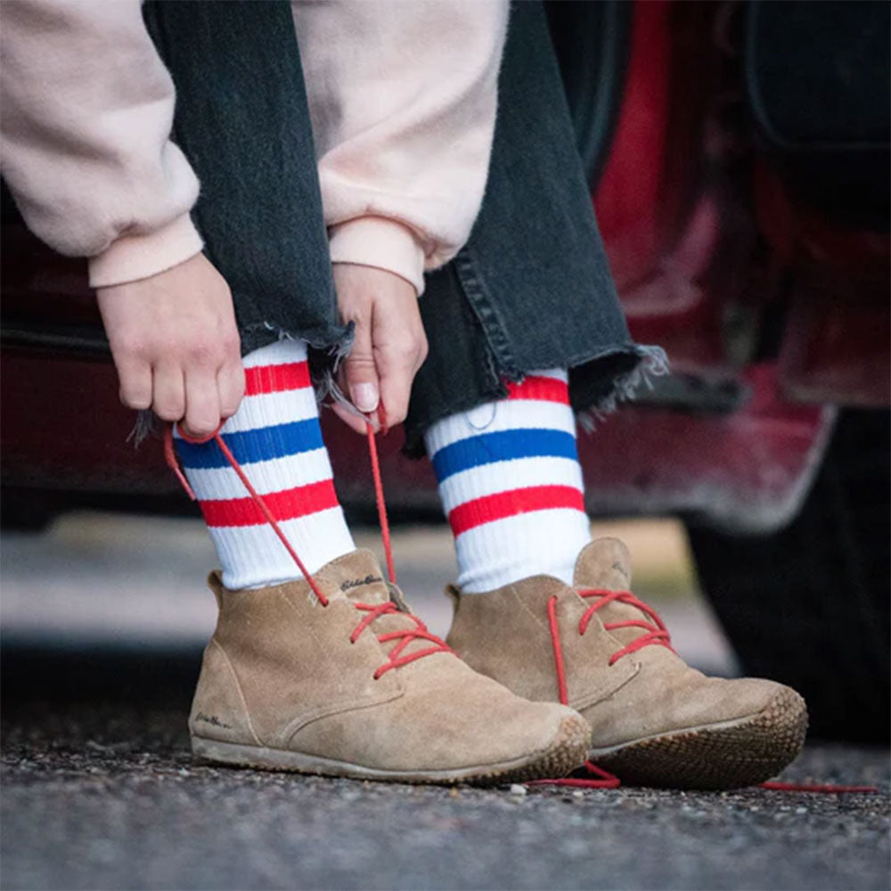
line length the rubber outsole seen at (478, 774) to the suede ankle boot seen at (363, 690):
0.10 m
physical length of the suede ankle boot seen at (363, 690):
0.26 m
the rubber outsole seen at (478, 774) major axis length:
0.25 m
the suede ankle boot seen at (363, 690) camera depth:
1.65 m
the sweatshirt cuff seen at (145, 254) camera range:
1.60 m
